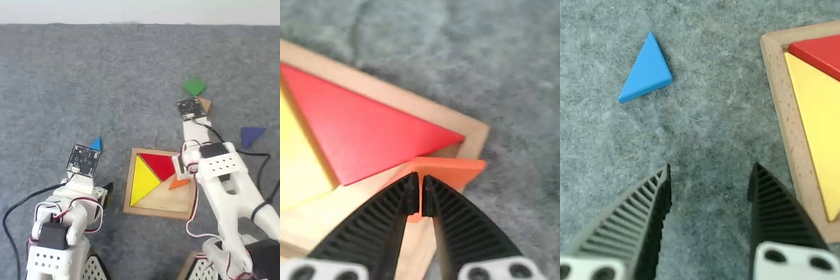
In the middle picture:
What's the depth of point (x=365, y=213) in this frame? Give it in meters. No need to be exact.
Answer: Roughly 0.10 meters from the viewpoint.
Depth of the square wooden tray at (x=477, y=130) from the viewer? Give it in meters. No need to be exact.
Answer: About 0.13 meters.
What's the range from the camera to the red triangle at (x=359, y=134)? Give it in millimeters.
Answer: It's roughly 135 millimeters from the lens.
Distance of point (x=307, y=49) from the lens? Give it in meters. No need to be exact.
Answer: Somewhere near 0.14 meters.
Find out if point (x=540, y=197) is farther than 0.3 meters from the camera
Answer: no
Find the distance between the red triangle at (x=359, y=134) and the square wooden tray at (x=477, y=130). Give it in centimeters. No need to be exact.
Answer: Best guess: 6 centimeters.
